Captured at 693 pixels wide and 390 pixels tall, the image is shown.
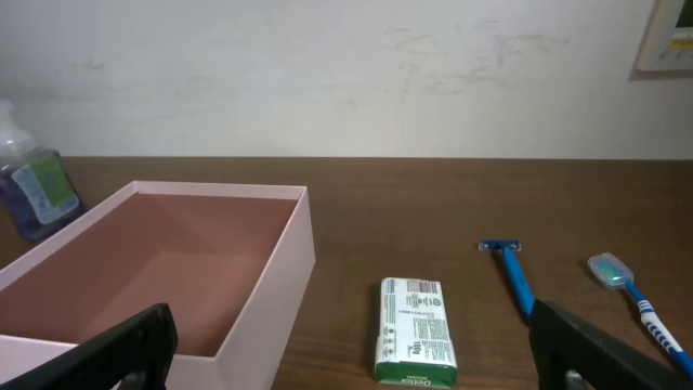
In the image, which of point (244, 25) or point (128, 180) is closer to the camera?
point (244, 25)

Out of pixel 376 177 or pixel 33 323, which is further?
pixel 376 177

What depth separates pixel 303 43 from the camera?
0.55 meters

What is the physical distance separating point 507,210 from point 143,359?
457mm

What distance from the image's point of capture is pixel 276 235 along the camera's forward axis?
1.230 feet

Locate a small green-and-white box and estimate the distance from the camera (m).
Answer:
(417, 329), 0.264 m

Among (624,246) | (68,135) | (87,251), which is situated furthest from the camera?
(68,135)

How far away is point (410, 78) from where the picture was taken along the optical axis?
0.56 m

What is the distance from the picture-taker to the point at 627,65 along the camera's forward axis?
1.669 feet

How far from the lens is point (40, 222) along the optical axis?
1.485 ft

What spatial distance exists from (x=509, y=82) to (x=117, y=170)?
688mm

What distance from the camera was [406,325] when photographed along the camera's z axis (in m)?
0.27

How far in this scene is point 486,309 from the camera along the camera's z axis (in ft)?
1.03

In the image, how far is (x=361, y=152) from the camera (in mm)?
631

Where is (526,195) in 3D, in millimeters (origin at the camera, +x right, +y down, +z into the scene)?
(256, 3, 488)

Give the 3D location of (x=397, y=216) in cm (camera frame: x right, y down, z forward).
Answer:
(7.1, 2.9, 45.8)

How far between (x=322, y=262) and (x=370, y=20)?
0.37m

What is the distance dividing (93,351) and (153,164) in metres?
0.67
